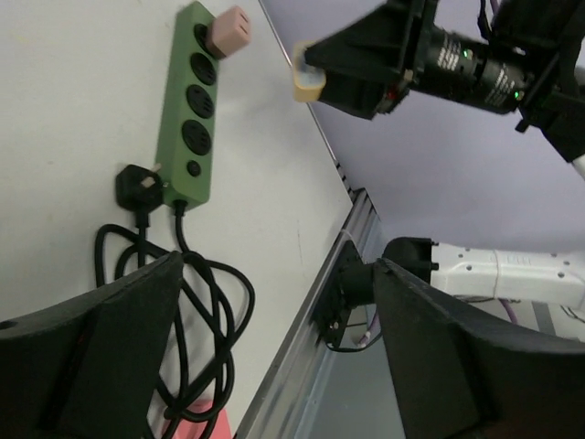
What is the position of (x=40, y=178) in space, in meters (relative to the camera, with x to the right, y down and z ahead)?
(-0.176, -0.030, 0.249)

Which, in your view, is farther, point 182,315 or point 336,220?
point 336,220

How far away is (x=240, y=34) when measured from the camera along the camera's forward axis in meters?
0.377

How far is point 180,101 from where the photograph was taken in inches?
13.65

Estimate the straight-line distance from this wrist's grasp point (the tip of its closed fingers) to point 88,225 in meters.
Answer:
0.191

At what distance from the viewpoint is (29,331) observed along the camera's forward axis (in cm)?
7.0

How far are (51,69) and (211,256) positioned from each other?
0.208 metres

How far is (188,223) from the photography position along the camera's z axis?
35.2cm

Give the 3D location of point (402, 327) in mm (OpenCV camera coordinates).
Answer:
(35, 33, 111)

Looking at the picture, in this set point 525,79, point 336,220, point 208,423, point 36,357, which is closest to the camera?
point 36,357

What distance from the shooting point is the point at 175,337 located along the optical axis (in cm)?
30.5

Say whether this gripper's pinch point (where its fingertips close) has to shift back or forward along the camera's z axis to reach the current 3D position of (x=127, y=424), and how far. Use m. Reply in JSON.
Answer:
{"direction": "back", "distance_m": 0.047}

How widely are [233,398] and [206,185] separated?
0.207 m

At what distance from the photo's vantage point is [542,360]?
0.163 feet

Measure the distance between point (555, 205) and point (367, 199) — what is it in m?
0.354

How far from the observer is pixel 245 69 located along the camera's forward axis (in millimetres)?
512

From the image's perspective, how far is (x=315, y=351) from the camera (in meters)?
0.478

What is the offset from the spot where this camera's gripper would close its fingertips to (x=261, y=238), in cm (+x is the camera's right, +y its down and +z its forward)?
(-3.0, 0.3, 29.6)

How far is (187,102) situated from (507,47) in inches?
11.84

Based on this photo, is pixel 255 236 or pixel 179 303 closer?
pixel 179 303

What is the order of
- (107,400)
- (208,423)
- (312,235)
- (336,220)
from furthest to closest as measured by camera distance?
(336,220) → (312,235) → (208,423) → (107,400)

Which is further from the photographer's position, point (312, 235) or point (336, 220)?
point (336, 220)

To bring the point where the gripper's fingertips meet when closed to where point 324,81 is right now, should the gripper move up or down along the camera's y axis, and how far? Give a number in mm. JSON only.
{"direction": "up", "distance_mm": 143}

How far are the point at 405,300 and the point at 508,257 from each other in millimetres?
427

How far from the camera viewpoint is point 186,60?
36.7 centimetres

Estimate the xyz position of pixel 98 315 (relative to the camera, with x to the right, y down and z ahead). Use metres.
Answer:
(-0.047, 0.023, 0.086)

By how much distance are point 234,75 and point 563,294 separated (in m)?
0.502
